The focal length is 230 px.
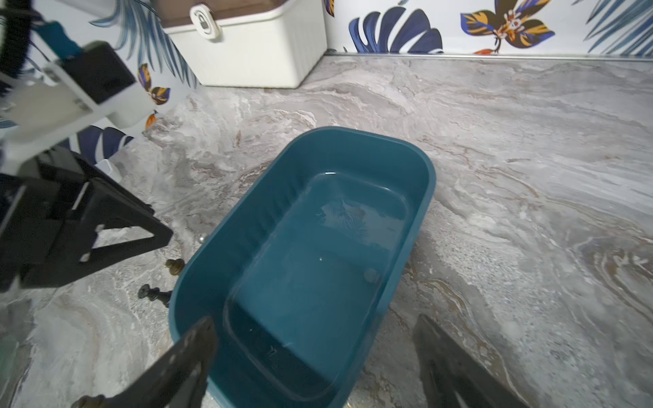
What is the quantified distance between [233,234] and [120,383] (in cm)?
16.9

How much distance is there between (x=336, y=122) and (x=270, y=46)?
0.624 feet

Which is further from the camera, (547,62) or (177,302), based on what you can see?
(547,62)

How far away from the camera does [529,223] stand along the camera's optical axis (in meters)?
0.224

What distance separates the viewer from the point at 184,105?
55.8cm

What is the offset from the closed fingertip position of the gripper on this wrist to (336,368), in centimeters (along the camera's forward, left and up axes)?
(9.5, -1.6, -8.1)

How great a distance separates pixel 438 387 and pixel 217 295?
0.212m

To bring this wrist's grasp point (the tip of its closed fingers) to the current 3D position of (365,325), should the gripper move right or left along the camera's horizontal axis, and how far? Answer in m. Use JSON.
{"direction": "right", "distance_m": 0.043}

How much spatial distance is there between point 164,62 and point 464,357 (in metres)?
0.798

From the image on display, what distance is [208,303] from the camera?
8.79 inches

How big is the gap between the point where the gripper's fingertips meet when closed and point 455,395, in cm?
5.0

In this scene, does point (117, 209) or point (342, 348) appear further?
point (342, 348)

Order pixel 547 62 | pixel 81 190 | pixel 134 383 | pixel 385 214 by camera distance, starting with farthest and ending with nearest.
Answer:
pixel 547 62 > pixel 385 214 > pixel 81 190 > pixel 134 383

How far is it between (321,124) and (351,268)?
245 millimetres

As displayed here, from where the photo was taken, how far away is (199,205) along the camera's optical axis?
34.3 centimetres

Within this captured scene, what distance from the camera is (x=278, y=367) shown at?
0.653 ft

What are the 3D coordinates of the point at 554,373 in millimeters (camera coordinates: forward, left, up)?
(161, -168, -115)

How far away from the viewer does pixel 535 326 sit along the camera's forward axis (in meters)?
0.178

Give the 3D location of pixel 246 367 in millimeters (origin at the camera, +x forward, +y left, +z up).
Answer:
(194, 60, -133)

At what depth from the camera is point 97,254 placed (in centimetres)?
16.7

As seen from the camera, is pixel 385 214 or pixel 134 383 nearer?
pixel 134 383

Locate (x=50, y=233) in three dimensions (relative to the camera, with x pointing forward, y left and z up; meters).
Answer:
(0.133, 0.155, -0.019)

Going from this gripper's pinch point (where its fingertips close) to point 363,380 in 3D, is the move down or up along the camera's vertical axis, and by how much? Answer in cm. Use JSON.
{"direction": "down", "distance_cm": 8.5}

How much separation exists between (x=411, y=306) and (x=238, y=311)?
0.169 m

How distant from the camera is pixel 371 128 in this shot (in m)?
0.359

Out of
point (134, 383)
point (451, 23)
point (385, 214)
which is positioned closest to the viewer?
point (134, 383)

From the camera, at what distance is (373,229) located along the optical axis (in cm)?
25.3
